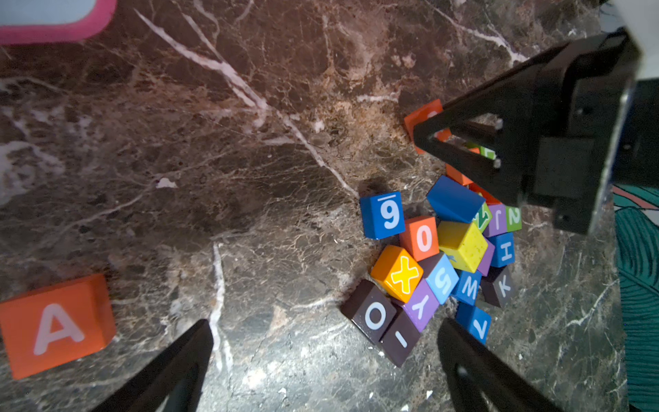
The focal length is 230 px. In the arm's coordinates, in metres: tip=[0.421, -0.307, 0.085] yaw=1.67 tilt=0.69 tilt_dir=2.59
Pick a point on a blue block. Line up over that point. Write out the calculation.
Blue block: pixel (456, 203)
Going straight down, the gripper lands at: (279, 288)
Offset right in the picture ≈ 0.150 m
Offset up in the picture ≈ 0.053 m
Picture right, in the arm's axes = (cos(yaw), sin(yaw)) = (cos(1.67), sin(1.67)) = (-0.099, 0.995)
Picture up, in the arm's axes = (-sin(yaw), cos(yaw)) = (-0.995, -0.099)
Move = offset right × picture right + offset up × picture up = 0.150 × (-0.099, 0.995) + 0.053 × (-0.995, -0.099) = (-0.068, 0.144) m
New position = tip + move = (0.421, -0.307) + (-0.068, 0.144) = (0.353, -0.163) m
Length of the move = √((-0.068)² + 0.144²) = 0.159 m
Lined up before the move (within 0.02 m)? 0.159 ≥ 0.02, so no
